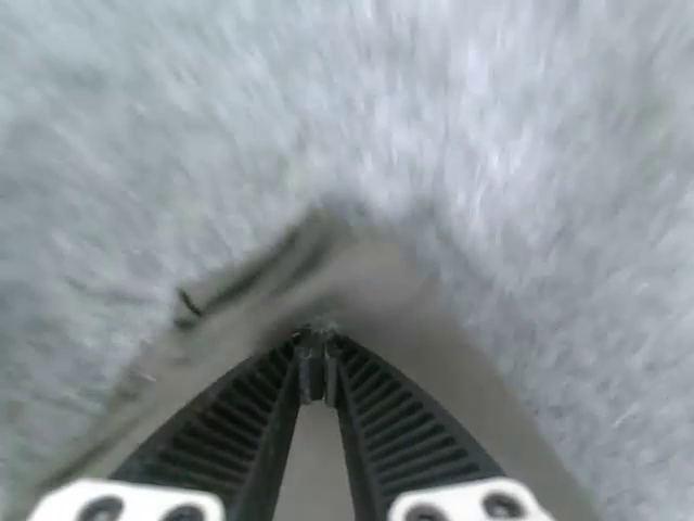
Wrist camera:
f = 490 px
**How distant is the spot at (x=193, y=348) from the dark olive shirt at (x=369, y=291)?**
Somewhere around 2.2 in.

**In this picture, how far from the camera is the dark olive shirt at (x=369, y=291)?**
5.7 in or so.

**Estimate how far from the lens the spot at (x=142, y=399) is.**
The spot at (x=142, y=399) sits about 6.0 in away.

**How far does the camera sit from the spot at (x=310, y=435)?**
Around 5.9 in.

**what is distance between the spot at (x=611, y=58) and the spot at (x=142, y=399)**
That's roughly 6.7 in.

